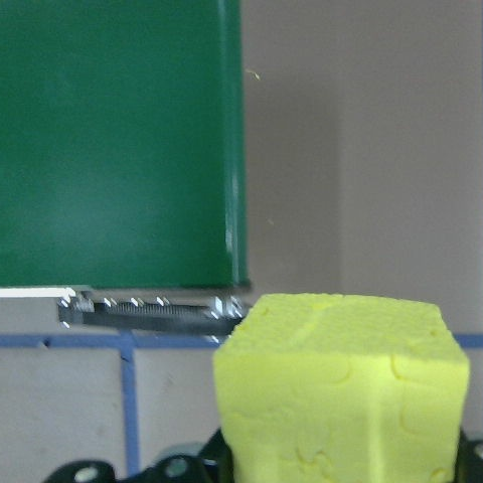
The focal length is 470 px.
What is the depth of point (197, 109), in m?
0.235
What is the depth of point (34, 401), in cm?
32.9
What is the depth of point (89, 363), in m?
0.322
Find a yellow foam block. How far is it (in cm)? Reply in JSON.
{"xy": [343, 386], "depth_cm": 11.1}
